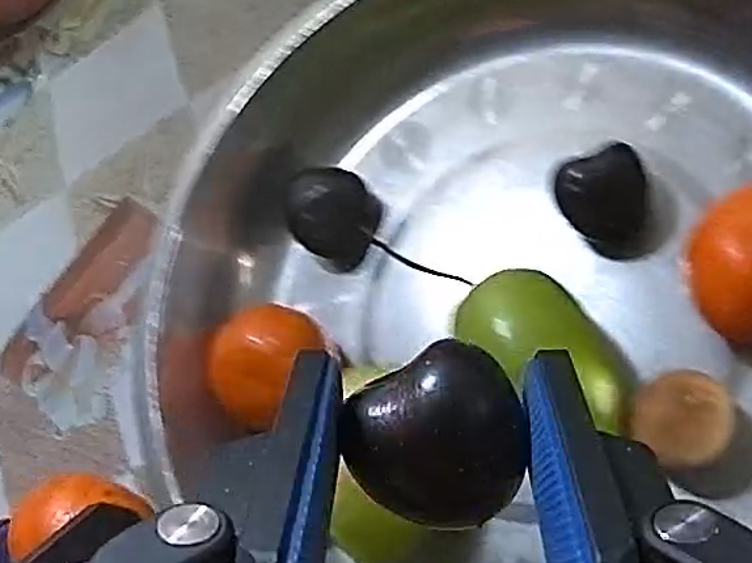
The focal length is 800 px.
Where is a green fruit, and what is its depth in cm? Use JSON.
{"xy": [518, 310], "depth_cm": 18.6}
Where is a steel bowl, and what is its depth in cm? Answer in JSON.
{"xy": [518, 45], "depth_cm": 25.0}
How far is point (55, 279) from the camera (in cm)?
28.5
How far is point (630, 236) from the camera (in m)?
0.22
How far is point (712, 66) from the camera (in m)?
0.23
